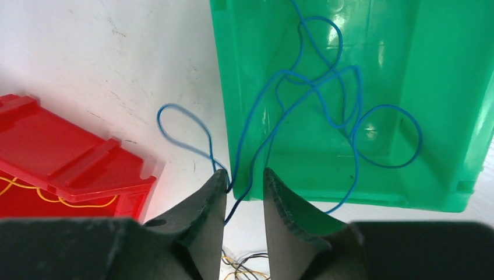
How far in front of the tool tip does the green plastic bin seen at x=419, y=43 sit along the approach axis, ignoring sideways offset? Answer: 6.4 cm
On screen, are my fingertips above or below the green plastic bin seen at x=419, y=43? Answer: below
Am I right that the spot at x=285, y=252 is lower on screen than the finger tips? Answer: yes
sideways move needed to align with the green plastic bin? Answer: 11.2 cm right
